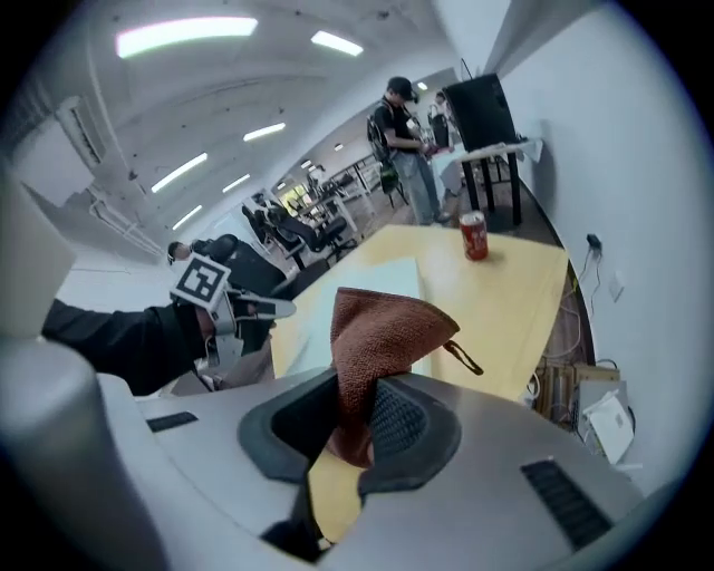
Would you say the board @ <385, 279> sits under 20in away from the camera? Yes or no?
yes
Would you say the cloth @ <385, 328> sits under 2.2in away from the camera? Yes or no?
no
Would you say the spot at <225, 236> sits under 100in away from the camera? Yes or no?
yes
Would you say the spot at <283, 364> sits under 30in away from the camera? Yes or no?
yes
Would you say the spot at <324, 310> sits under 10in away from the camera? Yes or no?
no
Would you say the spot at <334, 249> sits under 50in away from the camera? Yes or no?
no
